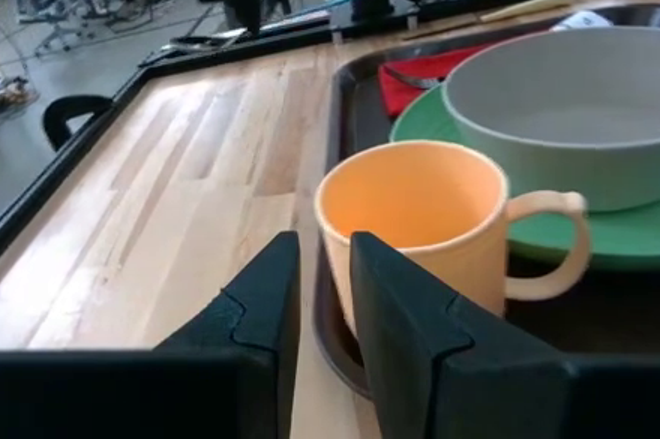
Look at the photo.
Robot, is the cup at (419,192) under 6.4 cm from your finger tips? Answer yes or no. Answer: No.
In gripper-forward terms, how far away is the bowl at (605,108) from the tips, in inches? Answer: 10.1 in.
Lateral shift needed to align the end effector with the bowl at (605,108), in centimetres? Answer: Right by 22.5 cm.
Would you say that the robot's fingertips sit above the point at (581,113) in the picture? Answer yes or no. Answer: No.
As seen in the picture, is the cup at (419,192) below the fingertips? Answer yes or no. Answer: No.
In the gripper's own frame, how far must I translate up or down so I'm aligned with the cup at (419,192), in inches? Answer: Down by 1.6 in.
